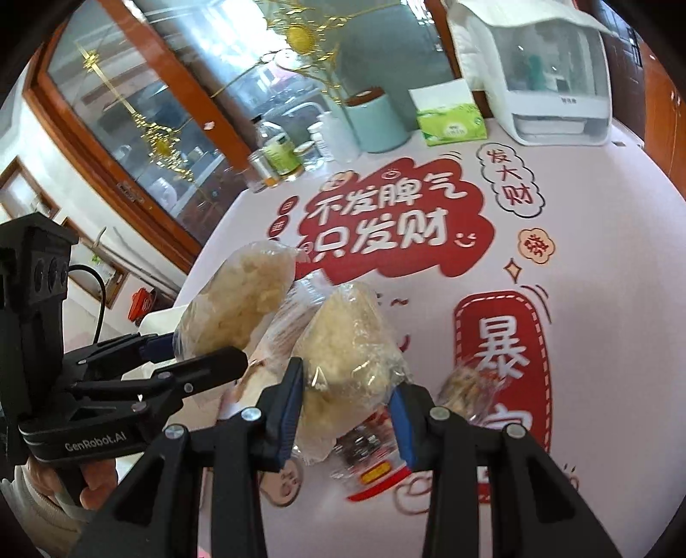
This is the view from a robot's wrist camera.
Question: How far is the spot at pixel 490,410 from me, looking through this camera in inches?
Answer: Somewhere near 7.4 inches.

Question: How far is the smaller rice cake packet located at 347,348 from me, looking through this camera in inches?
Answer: Somewhere near 4.2 inches.

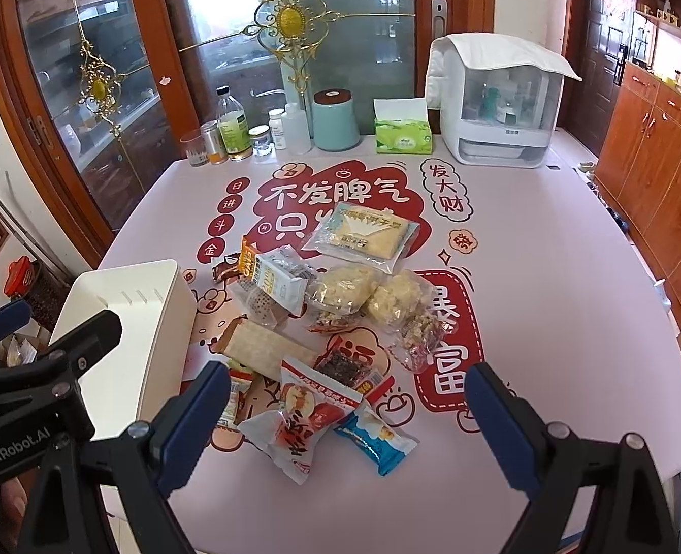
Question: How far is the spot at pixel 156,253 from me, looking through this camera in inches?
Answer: Somewhere near 21.2 inches.

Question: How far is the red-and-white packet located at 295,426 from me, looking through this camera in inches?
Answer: Somewhere near 10.9 inches.

